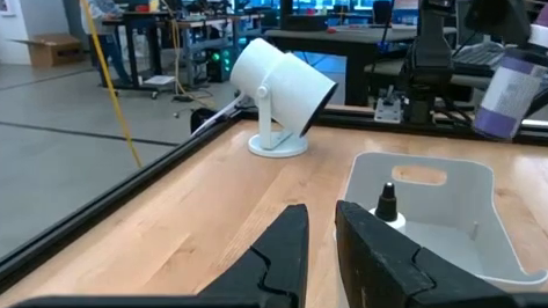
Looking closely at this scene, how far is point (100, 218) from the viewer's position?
44.9 cm

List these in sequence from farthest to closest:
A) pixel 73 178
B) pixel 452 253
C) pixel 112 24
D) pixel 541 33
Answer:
pixel 112 24
pixel 73 178
pixel 452 253
pixel 541 33

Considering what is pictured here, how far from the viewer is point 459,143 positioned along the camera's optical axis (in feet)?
2.264

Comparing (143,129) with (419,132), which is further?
(143,129)

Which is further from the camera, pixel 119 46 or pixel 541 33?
pixel 119 46

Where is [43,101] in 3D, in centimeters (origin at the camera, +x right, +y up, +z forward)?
(-240.6, 55.2, 393.3)

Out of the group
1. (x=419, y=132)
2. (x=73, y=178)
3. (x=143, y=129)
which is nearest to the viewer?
(x=419, y=132)

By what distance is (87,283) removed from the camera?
0.353 m

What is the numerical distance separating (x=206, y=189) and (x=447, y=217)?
307 millimetres

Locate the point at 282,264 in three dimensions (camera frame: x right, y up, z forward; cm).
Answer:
(0.1, -2.0, 6.8)

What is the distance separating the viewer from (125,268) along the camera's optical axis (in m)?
0.371

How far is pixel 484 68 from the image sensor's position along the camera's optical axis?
89.8cm

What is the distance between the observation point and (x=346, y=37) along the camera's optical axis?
3.852 ft

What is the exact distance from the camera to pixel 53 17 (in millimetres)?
5194

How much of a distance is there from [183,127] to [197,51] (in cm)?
145.7

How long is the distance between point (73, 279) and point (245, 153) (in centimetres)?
33.9

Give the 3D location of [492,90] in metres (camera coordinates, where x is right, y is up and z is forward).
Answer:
(0.181, 0.052, 0.303)

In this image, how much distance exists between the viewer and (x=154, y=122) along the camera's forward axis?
3241 millimetres

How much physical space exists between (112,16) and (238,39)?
1435 millimetres

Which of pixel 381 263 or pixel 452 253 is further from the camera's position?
pixel 452 253

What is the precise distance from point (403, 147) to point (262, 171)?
269 mm

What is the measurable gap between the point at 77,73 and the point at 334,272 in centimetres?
562.9

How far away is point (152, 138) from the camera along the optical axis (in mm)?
2892
